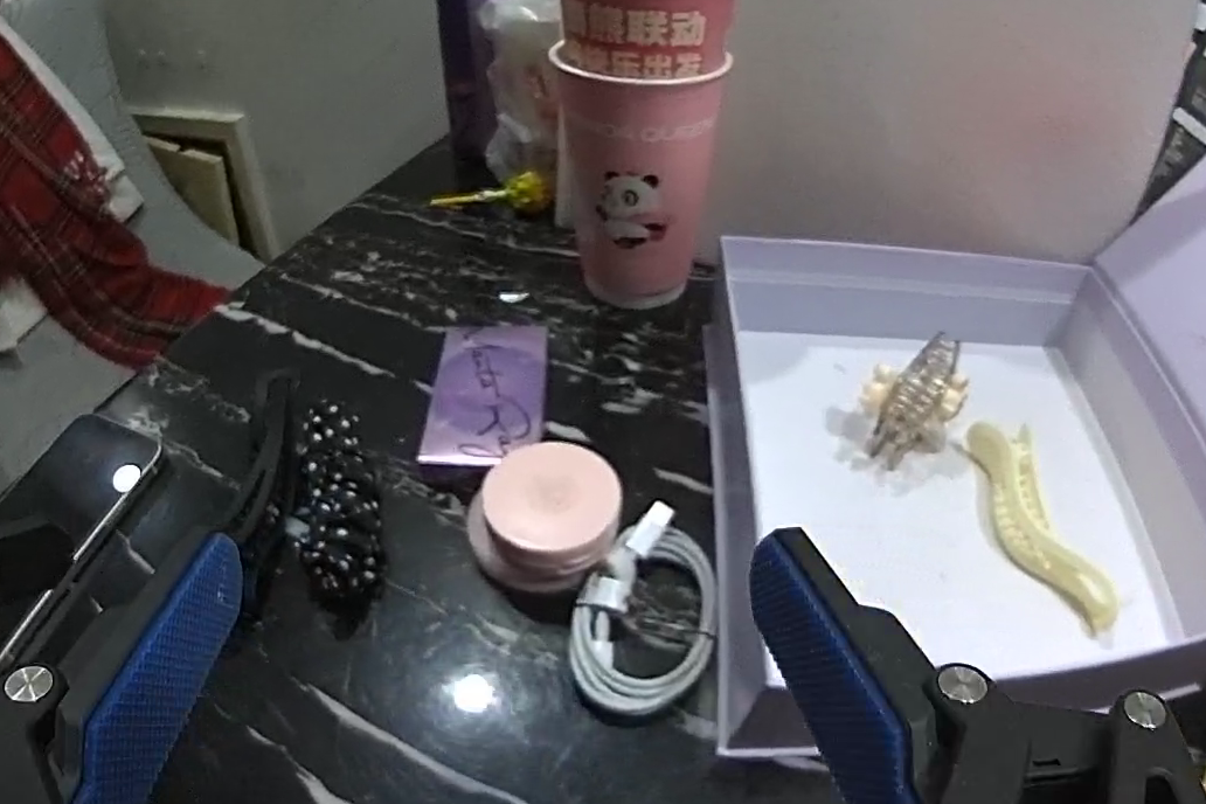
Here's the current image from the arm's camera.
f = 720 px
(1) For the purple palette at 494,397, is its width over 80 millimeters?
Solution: No.
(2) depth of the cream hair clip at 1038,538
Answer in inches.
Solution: 8.6
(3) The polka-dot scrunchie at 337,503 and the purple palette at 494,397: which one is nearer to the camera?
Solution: polka-dot scrunchie
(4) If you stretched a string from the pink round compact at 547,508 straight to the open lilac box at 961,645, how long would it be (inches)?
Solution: 6.7
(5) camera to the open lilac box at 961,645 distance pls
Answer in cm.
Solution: 20.9
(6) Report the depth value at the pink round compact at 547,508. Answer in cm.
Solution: 24.8
